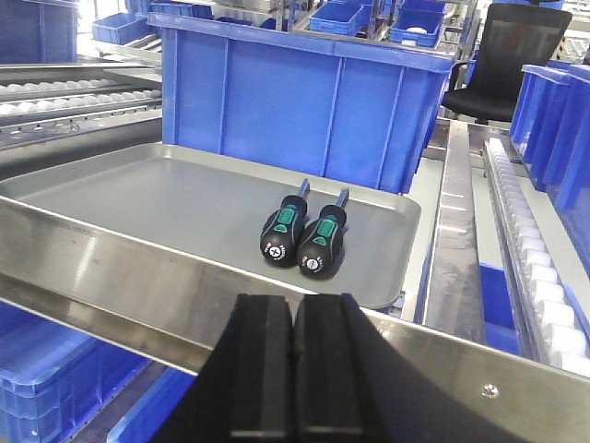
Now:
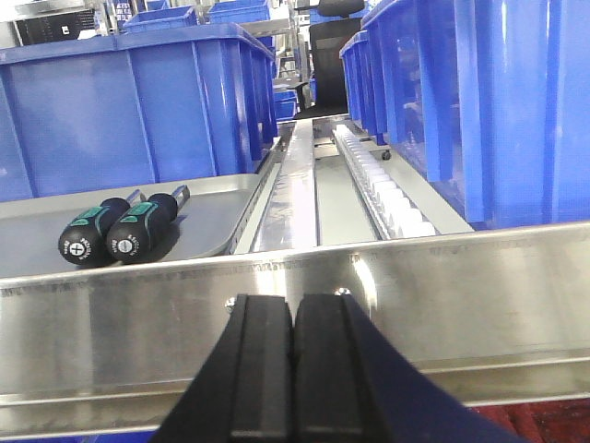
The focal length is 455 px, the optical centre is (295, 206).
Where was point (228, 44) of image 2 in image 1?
[433, 77]
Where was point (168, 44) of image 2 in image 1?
[379, 61]
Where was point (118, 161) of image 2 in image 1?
[297, 147]
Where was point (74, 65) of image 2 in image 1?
[290, 55]
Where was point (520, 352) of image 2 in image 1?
out of view
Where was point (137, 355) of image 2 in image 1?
hidden
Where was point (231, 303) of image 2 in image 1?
hidden
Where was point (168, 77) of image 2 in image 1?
[367, 89]
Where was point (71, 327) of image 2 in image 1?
hidden
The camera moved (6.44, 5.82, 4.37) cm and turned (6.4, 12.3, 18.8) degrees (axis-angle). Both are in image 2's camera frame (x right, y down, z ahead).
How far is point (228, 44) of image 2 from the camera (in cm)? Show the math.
Same point in image 1: (433, 77)
Lens distortion: small
With the camera's turn undone = (433, 77) rotated by (-6.4, -12.3, -18.8) degrees = (293, 113)
Disparity in y = 113 − 44 = 69 px
Pixels from centre = 113 − 206 = -93 px
Depth = (focal length × move down − pixels from centre × move ahead) / disparity = (455 × 5.82 − (-93) × 4.37) / 69 = (2648.1 − (-406.41)) / 69 = 3054.51 / 69 = 44.3 cm
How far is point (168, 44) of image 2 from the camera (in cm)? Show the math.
Same point in image 1: (379, 61)
Lens distortion: small
With the camera's turn undone = (379, 61) rotated by (-6.4, -12.3, -18.8) degrees = (240, 112)
Disparity in x = 240 − 168 = 72 px
Pixels from centre = 240 − 295 = -55 px
Depth = (focal length × move right − pixels from centre × move ahead) / disparity = (455 × 6.44 − (-55) × 4.37) / 72 = (2930.2 − (-240.35)) / 72 = 3170.55 / 72 = 44.0 cm
